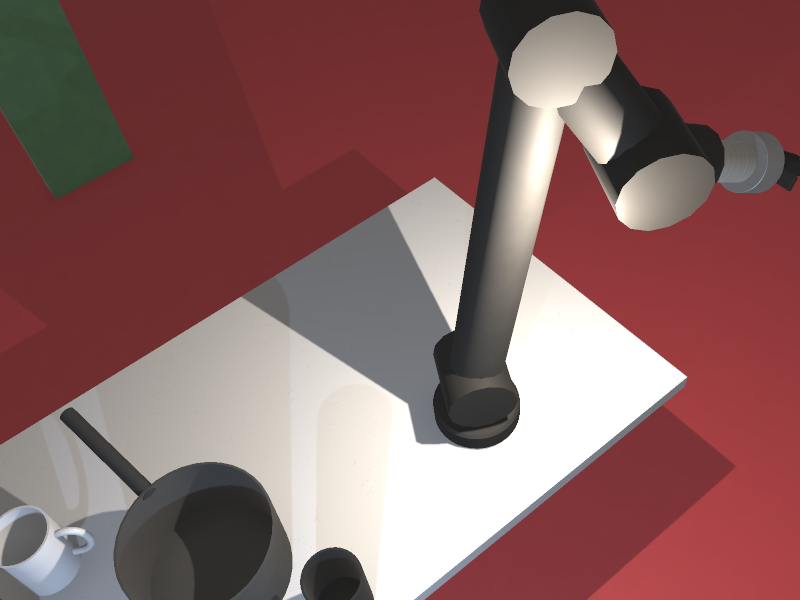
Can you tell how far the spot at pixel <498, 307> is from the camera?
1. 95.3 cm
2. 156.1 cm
1.
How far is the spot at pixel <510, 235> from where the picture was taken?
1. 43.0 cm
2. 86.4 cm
2.
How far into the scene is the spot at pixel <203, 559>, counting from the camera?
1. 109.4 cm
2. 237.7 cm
1.
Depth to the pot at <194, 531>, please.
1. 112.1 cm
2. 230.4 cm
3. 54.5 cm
1.
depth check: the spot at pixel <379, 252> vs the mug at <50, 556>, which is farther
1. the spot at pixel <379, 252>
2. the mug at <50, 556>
1.
